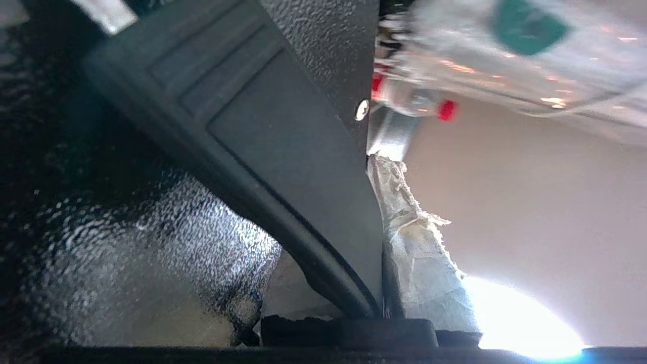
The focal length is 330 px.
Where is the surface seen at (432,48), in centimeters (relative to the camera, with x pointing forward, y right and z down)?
(39.5, 13.3, -16.7)

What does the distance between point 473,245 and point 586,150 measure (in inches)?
8.85

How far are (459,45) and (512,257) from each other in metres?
0.365

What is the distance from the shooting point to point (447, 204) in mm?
588

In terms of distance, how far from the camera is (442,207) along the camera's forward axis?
59.5cm

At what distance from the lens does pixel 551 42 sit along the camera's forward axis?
0.350m

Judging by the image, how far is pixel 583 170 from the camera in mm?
482

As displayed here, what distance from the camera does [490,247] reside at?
55.9cm

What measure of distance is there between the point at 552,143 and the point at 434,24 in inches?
11.17

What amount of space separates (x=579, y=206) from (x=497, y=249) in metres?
0.138

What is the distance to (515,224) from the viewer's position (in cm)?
53.7

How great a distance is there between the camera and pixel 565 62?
35.5cm

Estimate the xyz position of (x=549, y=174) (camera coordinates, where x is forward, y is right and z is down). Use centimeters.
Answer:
(50.5, 35.5, -1.6)

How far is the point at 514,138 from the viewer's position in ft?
1.709
